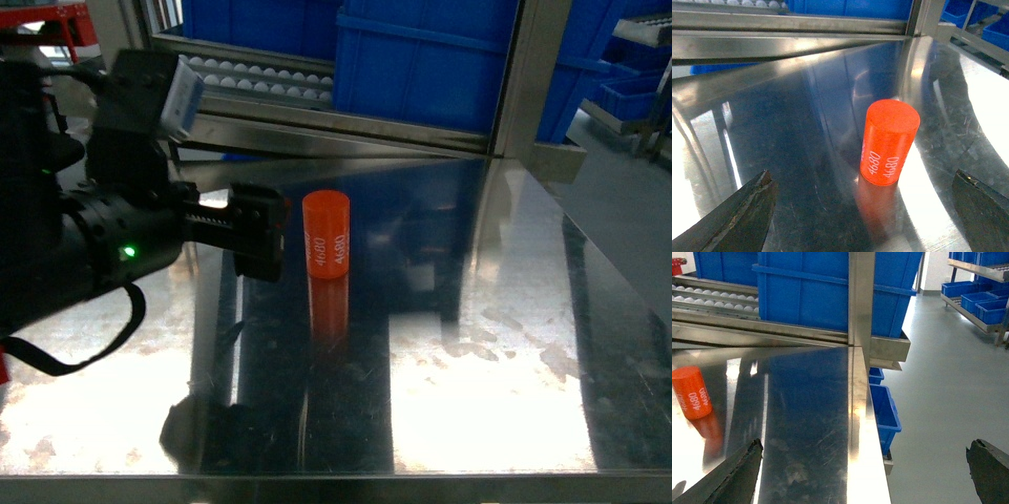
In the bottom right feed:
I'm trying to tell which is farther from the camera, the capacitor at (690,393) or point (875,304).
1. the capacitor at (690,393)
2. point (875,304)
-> 2
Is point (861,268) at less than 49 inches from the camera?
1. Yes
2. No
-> 1
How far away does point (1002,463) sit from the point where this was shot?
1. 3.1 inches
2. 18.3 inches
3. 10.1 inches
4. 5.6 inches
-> 1
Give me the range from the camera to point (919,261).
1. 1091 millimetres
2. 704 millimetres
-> 2
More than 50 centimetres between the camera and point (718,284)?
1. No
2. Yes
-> 2
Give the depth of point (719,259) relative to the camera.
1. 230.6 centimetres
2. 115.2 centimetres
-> 2
